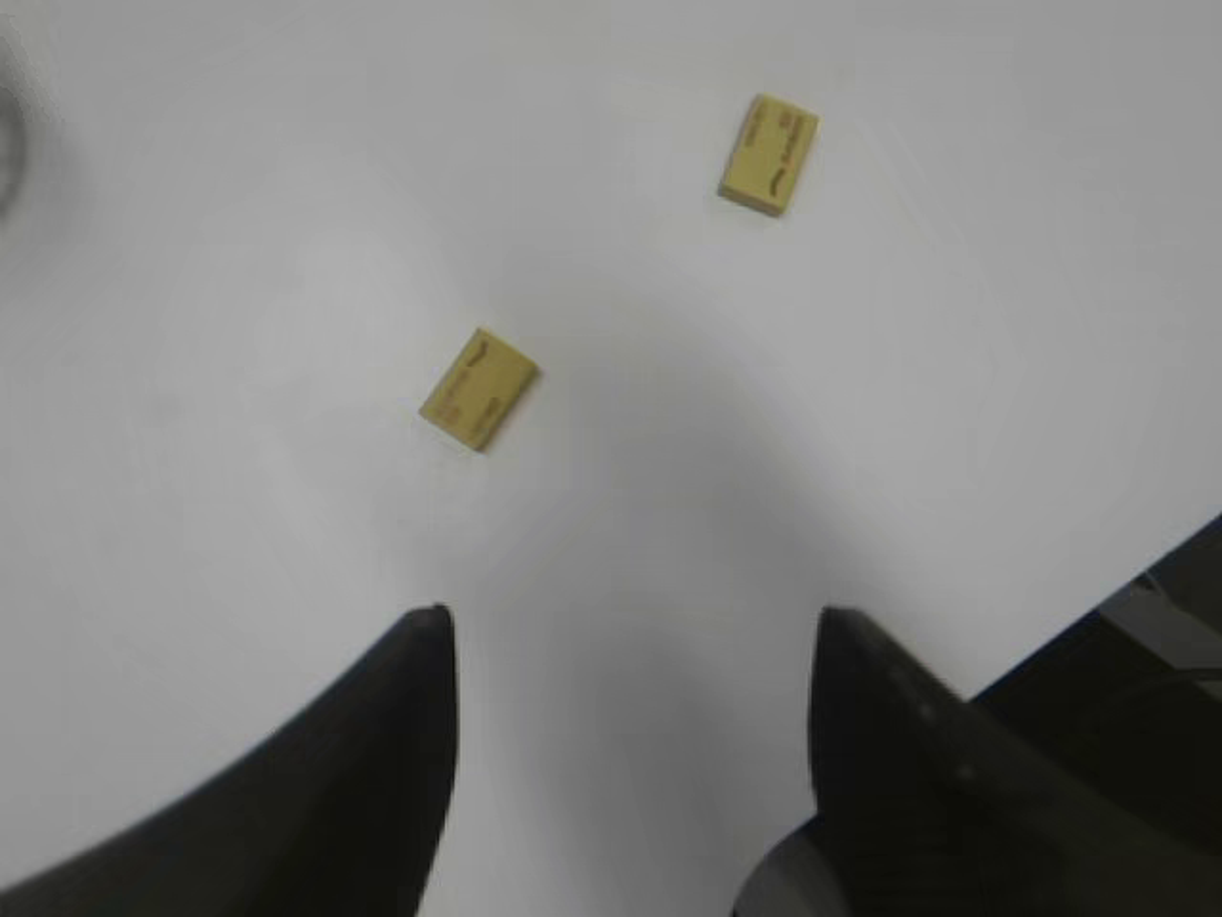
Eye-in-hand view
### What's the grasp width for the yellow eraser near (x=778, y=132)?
Roughly 2.2 centimeters

